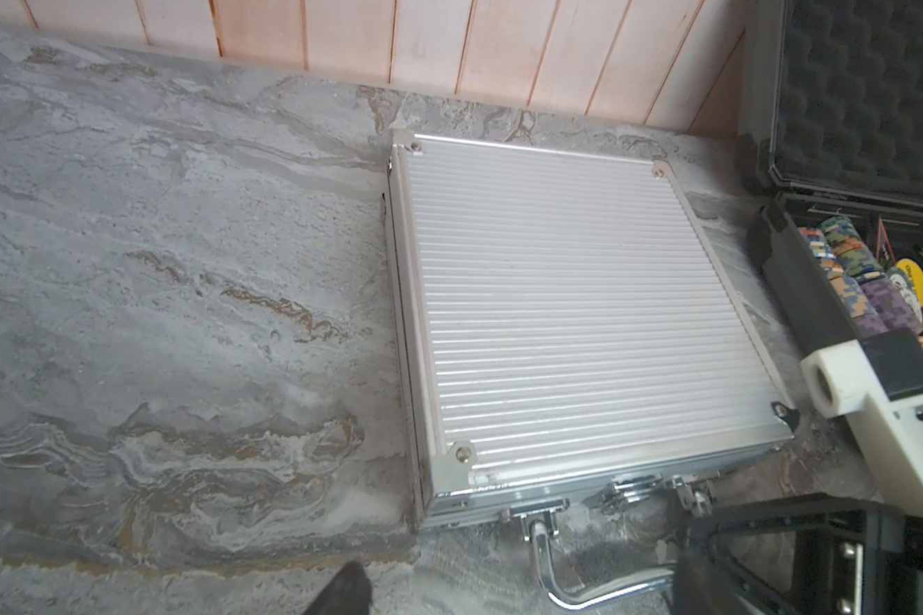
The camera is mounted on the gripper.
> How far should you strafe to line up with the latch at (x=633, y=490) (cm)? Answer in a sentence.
To line the gripper up with the latch at (x=633, y=490), it needs to move 5.3 centimetres right.
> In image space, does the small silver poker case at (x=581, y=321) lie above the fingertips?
Yes.
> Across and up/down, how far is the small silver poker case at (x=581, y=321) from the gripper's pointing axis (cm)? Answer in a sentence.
The alignment correction needed for the small silver poker case at (x=581, y=321) in the end effector's frame is 3.0 centimetres right and 2.5 centimetres down.
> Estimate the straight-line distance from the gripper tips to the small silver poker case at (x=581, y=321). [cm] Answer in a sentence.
The gap from the gripper tips to the small silver poker case at (x=581, y=321) is around 15.7 centimetres.
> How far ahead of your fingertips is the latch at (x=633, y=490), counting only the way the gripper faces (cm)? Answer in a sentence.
The remaining forward travel before the fingers are even with the latch at (x=633, y=490) is 10.2 centimetres.
